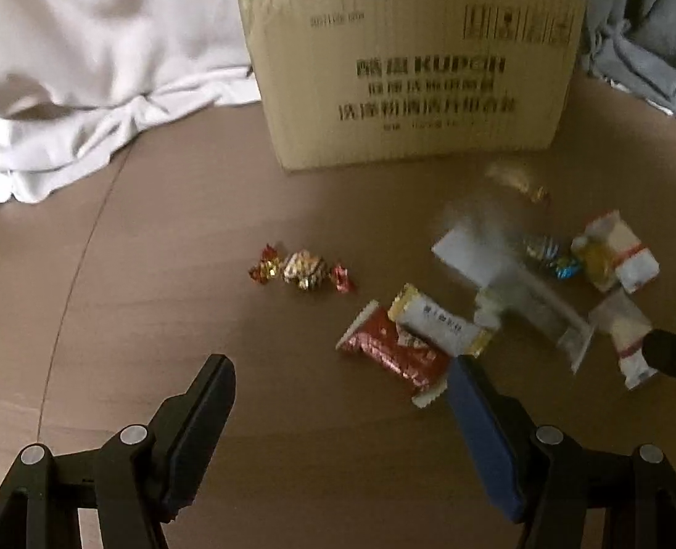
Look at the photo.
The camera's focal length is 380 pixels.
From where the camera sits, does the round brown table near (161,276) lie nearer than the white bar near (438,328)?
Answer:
no
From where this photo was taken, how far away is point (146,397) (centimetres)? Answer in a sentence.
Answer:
The camera sees point (146,397) at a depth of 20.0 centimetres.
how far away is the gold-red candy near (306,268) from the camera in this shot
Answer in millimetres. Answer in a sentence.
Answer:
The gold-red candy near (306,268) has a depth from the camera of 221 millimetres.
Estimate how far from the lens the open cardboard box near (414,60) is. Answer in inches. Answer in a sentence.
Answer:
The depth of the open cardboard box near (414,60) is 8.4 inches.
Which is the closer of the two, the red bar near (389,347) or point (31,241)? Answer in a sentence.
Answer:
Depth-wise, of the red bar near (389,347) and point (31,241), the nearer is the red bar near (389,347).
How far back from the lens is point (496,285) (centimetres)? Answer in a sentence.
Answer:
The range from the camera to point (496,285) is 19.0 centimetres.
